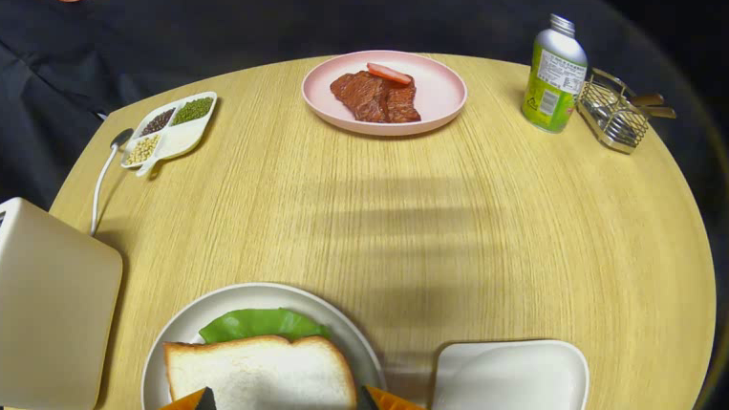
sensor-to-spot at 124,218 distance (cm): 31.8
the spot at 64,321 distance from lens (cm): 15.9
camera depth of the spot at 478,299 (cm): 22.6
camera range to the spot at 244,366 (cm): 16.2
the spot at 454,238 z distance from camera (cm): 26.2
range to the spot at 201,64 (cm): 61.7
